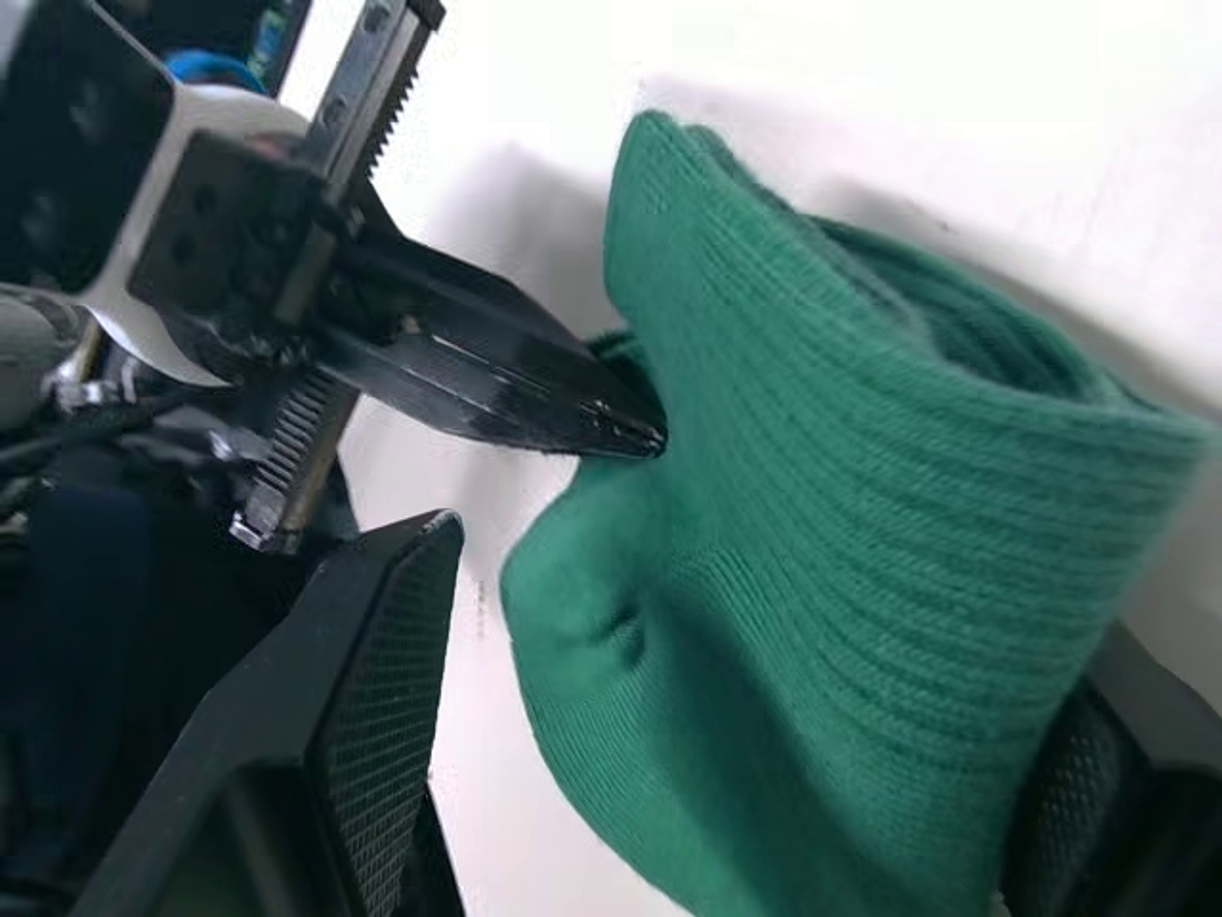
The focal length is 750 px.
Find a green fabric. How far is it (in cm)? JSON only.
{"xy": [860, 633], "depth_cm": 6.6}
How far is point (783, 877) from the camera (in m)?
0.080
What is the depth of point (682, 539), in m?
0.112
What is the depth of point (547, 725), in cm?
12.1
